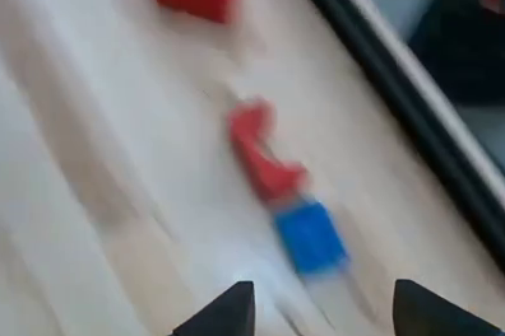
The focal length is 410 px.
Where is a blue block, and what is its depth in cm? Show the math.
Location: (304, 223)
Opposite edges: (295, 206), (324, 268)
Size in the image = √((324 - 295)² + (268 - 206)²) = 68 px
Actual size ≈ 4.4 cm
Distance = focal length · actual size / size in the image = 410 · 4.4 / 68 = 26.5 cm
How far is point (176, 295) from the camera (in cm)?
26.2
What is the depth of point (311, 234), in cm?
26.0
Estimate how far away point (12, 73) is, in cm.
28.7
